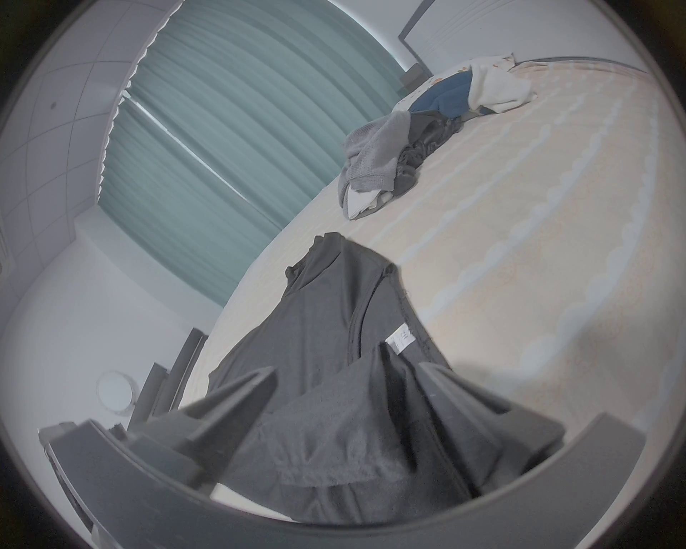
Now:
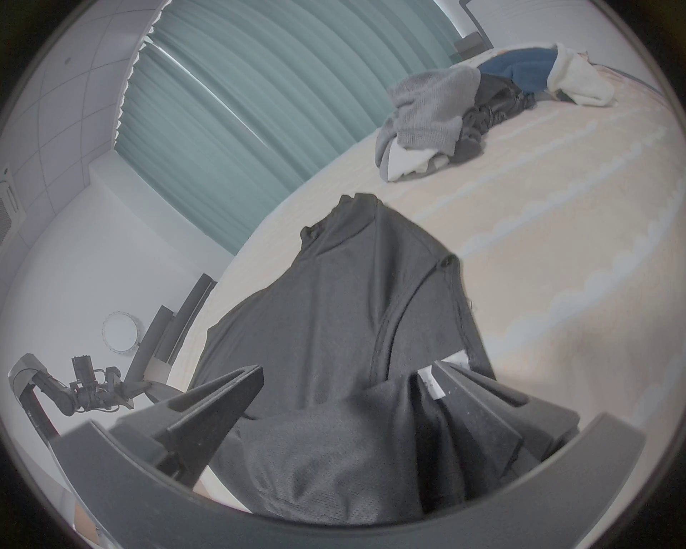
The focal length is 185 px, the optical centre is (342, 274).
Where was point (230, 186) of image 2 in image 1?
[213, 238]
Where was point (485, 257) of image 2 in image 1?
[415, 260]
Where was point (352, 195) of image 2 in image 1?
[322, 235]
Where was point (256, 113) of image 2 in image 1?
[231, 169]
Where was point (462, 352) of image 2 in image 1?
[404, 324]
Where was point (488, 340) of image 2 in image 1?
[420, 312]
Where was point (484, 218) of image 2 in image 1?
[415, 233]
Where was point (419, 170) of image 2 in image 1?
[370, 206]
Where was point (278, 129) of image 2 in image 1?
[252, 181]
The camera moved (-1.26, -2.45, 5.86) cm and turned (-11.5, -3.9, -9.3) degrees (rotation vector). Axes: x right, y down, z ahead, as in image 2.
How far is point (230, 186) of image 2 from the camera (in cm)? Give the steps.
Match in image 1: (213, 238)
Lens distortion: too large to triangulate
Depth by eye ≈ 164.4 cm
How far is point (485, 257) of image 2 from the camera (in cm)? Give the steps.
Match in image 1: (415, 260)
Lens distortion: too large to triangulate
Depth by eye ≈ 11.5 cm
